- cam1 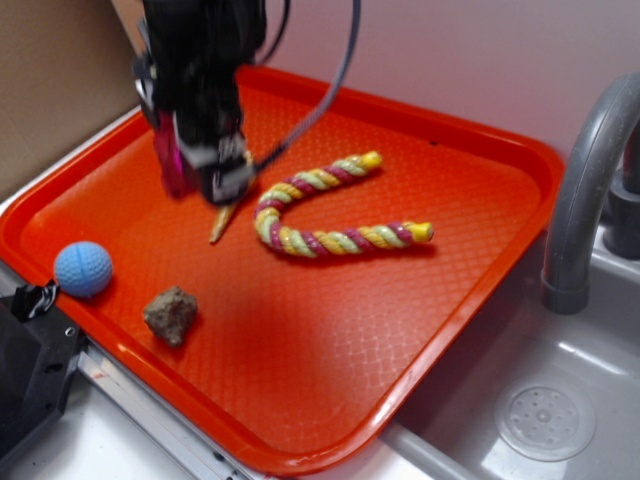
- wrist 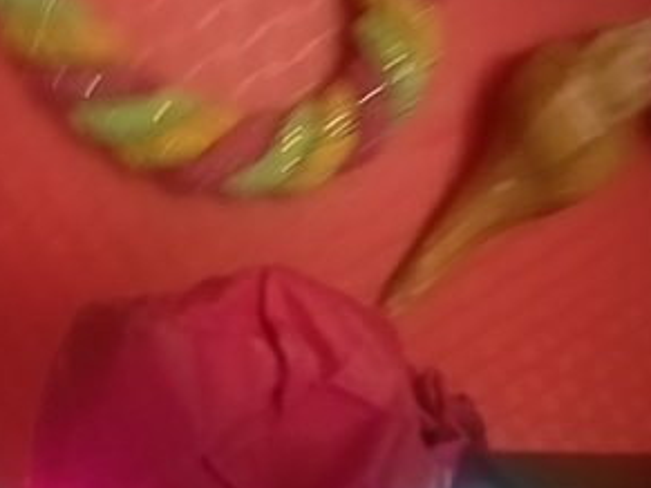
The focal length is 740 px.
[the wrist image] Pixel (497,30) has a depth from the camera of 17.9 cm.
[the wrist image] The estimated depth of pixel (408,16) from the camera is 15.5 cm.
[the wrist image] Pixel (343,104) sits 15.6 cm from the camera.
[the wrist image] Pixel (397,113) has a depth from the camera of 15.9 cm.
